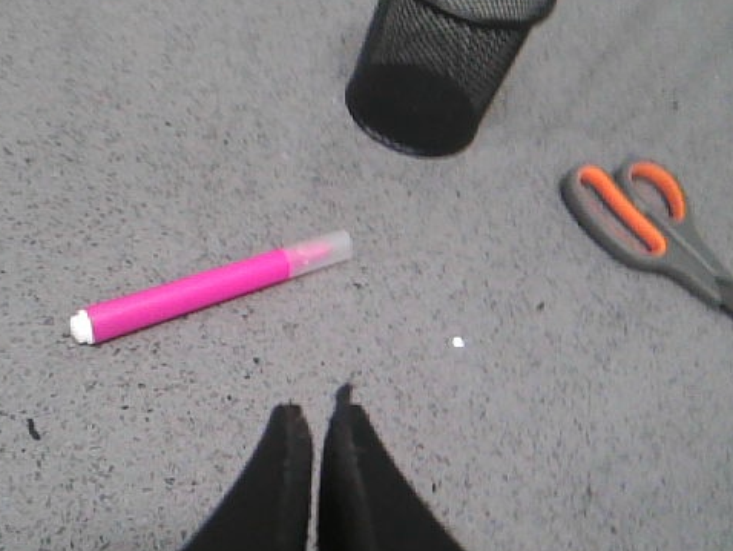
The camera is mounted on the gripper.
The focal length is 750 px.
Input: Guess how far the pen at column 210, row 289 is from the lens.
Output: approx. 12.7 inches
Input: So how much further back is the surface at column 528, row 118 than the surface at column 313, row 267, then?
Output: approx. 4.7 inches
Input: How far back from the lens is the surface at column 707, row 522?
Output: approx. 13.5 inches
Input: Tell me how far into the scene the bin at column 447, row 36 sits, measured from the camera.
Output: approx. 14.2 inches
Input: Tell me the distance from the viewpoint to the surface at column 296, row 220.
Output: approx. 14.7 inches
